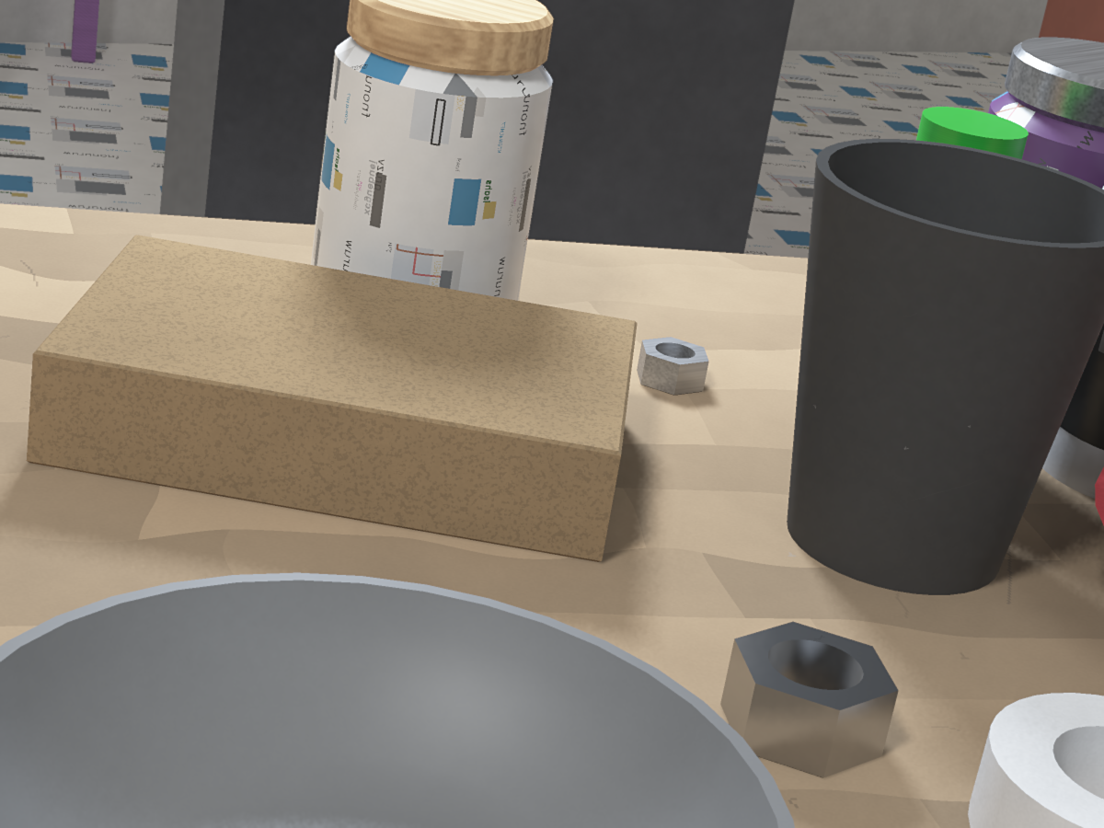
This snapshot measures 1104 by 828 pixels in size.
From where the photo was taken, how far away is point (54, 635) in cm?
38.7

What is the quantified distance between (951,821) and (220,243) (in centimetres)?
34.7

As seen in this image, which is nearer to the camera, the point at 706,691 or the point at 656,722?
the point at 656,722

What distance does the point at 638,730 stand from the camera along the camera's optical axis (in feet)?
1.320

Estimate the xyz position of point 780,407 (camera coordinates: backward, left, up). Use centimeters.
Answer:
(-63.2, -6.9, 0.2)

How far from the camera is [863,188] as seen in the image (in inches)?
21.54

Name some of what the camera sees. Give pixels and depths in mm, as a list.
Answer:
- box [339, 396]: 512 mm
- cup [936, 355]: 498 mm

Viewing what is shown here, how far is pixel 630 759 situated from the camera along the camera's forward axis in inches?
15.75

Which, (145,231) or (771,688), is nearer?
(771,688)

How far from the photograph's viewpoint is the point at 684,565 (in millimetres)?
526

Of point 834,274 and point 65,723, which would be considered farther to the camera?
point 834,274

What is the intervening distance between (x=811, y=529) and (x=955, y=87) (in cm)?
363.8

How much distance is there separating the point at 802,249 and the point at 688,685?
2.523 meters

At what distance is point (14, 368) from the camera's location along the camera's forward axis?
57.2 centimetres

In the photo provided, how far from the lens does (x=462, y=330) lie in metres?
0.565

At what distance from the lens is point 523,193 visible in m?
0.610

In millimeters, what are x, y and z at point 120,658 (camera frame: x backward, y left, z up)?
(-397, 82, -46)

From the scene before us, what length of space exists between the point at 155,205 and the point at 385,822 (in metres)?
2.382
